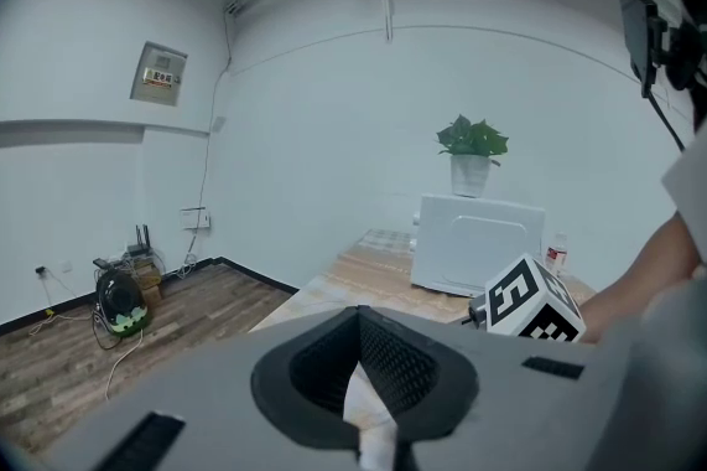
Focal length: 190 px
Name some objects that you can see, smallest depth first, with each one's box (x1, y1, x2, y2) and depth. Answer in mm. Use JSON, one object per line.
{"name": "potted green plant", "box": [437, 115, 508, 197], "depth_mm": 383}
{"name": "metal electrical panel box", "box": [180, 207, 210, 229], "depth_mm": 1559}

